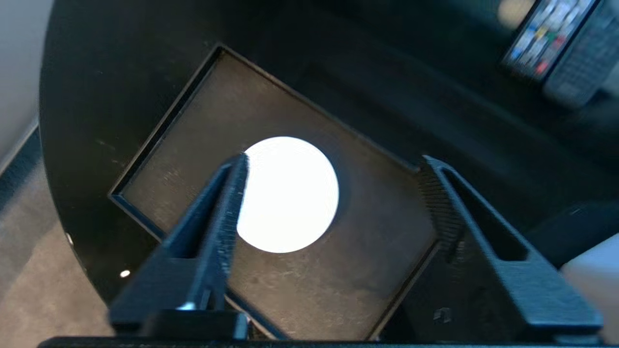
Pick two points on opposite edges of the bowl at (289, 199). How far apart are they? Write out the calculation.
Real size ≈ 12.8 cm
Endpoints: (284, 253), (295, 138)
Apparent size = sqrt((295 - 284)^2 + (253 - 138)^2) = 116 px
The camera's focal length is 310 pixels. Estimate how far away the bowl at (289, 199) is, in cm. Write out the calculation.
Depth = focal length * real size / apparent size = 310 * 12.8 / 116 = 34.2 cm
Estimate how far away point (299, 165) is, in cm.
35.5
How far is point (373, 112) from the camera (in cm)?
38.3
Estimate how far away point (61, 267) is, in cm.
90.9
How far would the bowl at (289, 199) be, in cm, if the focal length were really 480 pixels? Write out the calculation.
Depth = focal length * real size / apparent size = 480 * 12.8 / 116 = 53.0 cm
